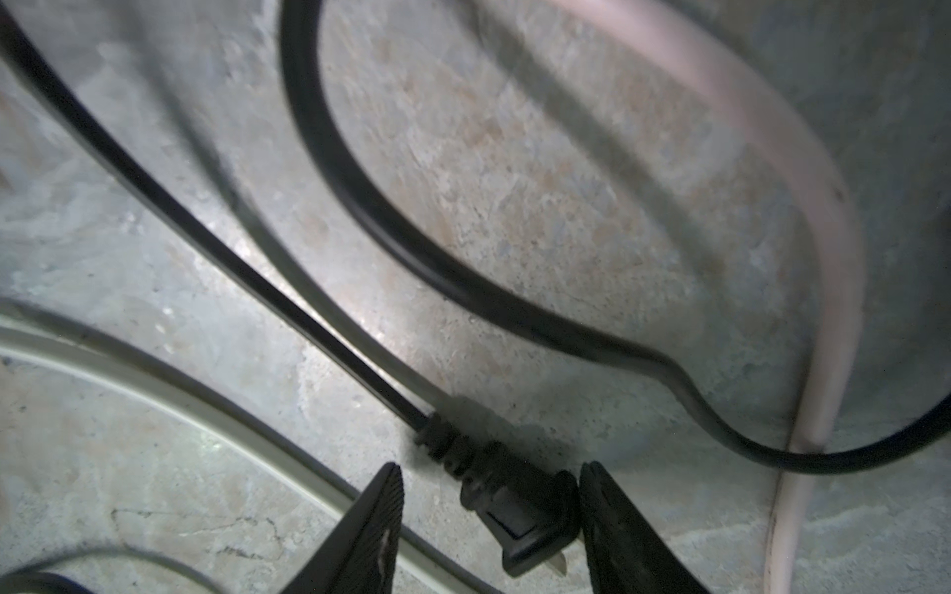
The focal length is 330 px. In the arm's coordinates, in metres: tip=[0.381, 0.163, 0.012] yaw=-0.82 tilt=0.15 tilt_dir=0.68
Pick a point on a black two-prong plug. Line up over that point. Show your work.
Black two-prong plug: at (519, 519)
Spot straight below the gripper: (485, 484)
Gap right in the picture ≈ 0.009 m
Gap up in the picture ≈ -0.005 m
Picture right, in the arm's axes = (cos(yaw), sin(yaw)) = (cos(-0.82), sin(-0.82)) = (0.682, -0.731)
Picture up, in the arm's axes = (-sin(yaw), cos(yaw)) = (0.731, 0.682)
Move = gap right × picture right + gap up × picture up = 0.009 × (0.682, -0.731) + (-0.005) × (0.731, 0.682) = (0.002, -0.010) m
Target = tip + move = (0.381, 0.163) + (0.002, -0.010) = (0.383, 0.153) m
Distance to move = √(0.002² + (-0.010)²) = 0.010 m
Lined up already (within 0.02 m)? 0.010 < 0.02, so yes
